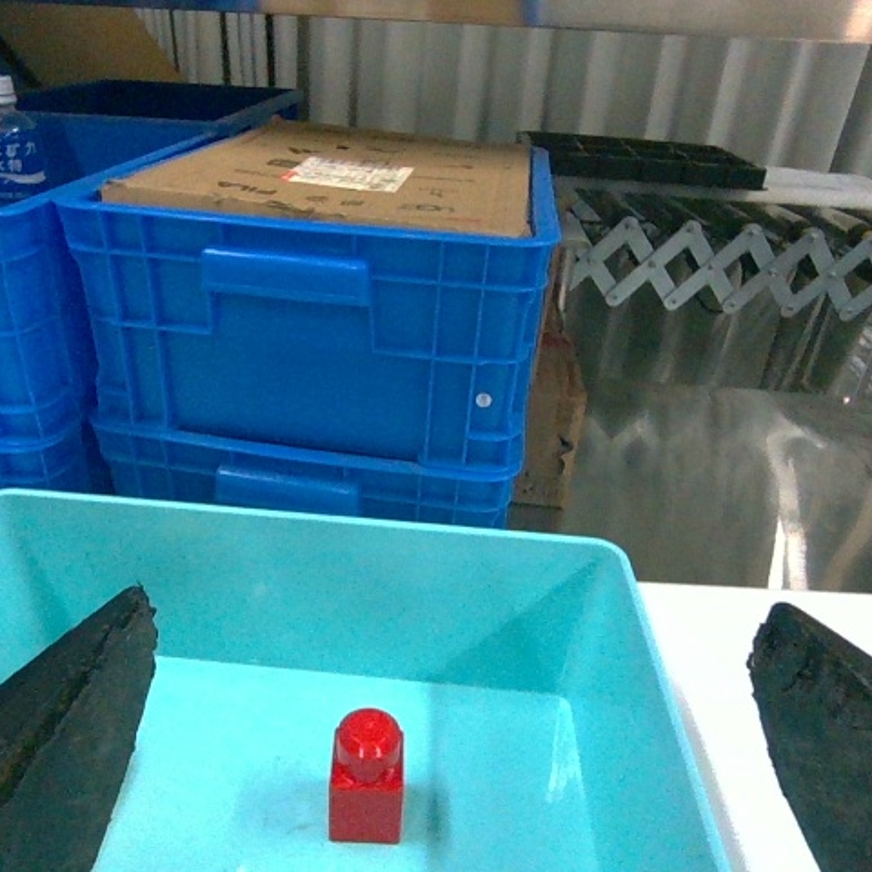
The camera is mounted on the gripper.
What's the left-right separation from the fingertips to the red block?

Left by 1.9 cm.

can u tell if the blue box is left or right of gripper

Left.

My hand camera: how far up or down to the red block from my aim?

Down by 19.4 cm.

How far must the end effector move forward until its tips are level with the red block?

11.3 cm.

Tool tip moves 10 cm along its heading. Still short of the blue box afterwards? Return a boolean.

True

